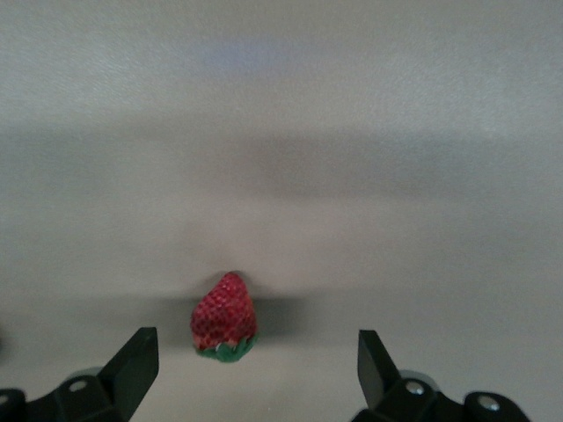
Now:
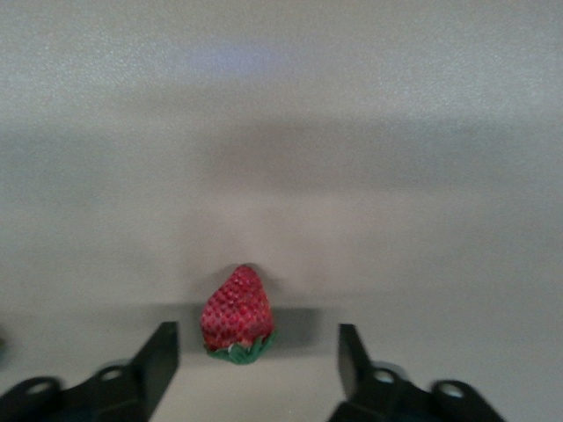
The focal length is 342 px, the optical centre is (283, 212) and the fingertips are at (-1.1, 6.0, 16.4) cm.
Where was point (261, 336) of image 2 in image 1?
[245, 336]
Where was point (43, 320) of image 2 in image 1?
[41, 320]
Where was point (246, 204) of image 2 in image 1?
[240, 209]
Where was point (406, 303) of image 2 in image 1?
[390, 300]
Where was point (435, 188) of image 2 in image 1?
[424, 197]
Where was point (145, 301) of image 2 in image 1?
[138, 297]
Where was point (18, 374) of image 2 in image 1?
[11, 373]
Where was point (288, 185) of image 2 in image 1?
[281, 192]
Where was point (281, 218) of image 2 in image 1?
[272, 222]
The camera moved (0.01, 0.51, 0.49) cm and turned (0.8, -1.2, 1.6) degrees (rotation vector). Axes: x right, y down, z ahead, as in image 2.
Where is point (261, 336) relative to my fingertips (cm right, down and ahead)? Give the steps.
In image 1: (245, 336)
Lens distortion: small
With the camera's turn undone = (245, 336) rotated by (-0.8, 1.2, -1.6) degrees = (256, 342)
Disparity in y = 342 - 336 = 6 px, too small to triangulate
Estimated depth ~ 14.2 cm
Right of the camera = (x - centre x) * depth / focal length = (261 - 283) * 14.2 / 342 = -0.9 cm
Down from the camera = (y - centre y) * depth / focal length = (336 - 212) * 14.2 / 342 = 5.1 cm
Offset = (right, down, depth) - fingertips = (-0.9, 5.1, 14.2) - (-1.1, 6.0, 16.4) = (0.2, -0.9, -2.2) cm
Between the fingers? maybe
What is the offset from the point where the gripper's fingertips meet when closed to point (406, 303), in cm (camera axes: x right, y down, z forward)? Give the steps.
In image 1: (390, 300)
Lens distortion: small
With the camera's turn undone = (390, 300) rotated by (-0.8, 1.2, -1.6) degrees = (401, 303)
Disparity in x = 401 - 406 = -5 px, too small to triangulate
Estimated depth ~ 16.5 cm
Right of the camera = (x - centre x) * depth / focal length = (406 - 283) * 16.5 / 342 = 5.9 cm
Down from the camera = (y - centre y) * depth / focal length = (303 - 212) * 16.5 / 342 = 4.4 cm
Offset = (right, down, depth) - fingertips = (5.9, 4.4, 16.5) - (-1.1, 6.0, 16.4) = (7.0, -1.6, 0.1) cm
Between the fingers? no
